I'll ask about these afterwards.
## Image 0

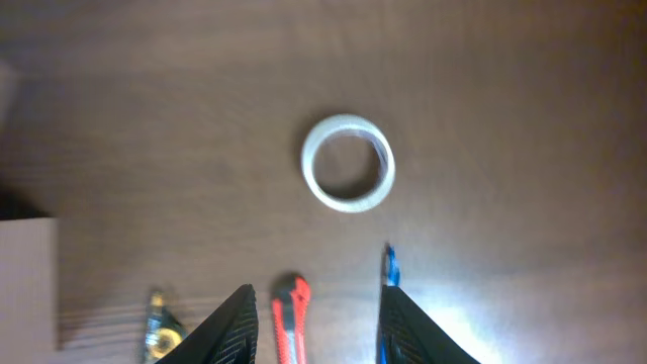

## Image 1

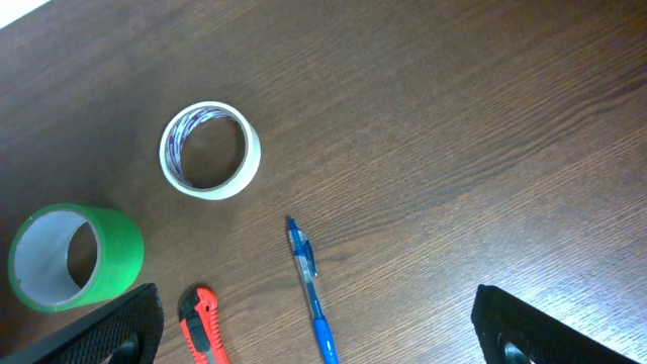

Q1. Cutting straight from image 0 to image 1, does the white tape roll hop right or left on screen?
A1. left

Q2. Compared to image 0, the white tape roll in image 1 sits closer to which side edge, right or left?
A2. left

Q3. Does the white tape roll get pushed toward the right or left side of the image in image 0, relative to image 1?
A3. right

